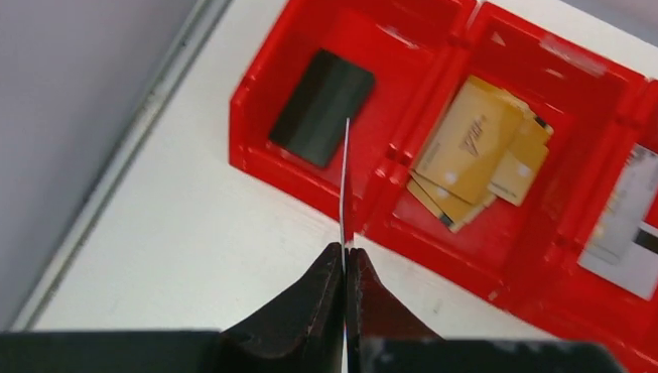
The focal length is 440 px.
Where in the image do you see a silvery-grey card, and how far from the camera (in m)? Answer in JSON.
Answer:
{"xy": [628, 223], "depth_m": 0.319}

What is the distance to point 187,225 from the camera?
383 mm

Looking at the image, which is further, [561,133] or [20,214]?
[20,214]

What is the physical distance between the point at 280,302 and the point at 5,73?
317 mm

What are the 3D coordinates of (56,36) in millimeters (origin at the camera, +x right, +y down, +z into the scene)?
(-195, -107, 331)

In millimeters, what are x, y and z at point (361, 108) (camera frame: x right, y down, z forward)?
(28, -65, 370)

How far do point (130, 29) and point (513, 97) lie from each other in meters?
0.33

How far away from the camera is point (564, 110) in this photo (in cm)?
33.8

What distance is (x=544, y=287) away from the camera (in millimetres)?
274

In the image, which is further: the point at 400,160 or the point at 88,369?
the point at 400,160

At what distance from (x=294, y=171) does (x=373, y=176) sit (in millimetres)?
67

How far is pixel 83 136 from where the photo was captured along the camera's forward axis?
396mm

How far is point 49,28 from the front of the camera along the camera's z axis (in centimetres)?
32.3

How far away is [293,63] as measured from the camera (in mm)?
349

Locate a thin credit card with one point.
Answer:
[343, 201]

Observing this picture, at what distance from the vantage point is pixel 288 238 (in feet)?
1.21

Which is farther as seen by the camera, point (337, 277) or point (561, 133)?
point (561, 133)

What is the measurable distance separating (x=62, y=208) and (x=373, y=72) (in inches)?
11.70

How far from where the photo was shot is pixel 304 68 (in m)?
0.37

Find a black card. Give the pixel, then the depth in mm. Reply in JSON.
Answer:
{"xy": [320, 108], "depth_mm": 368}
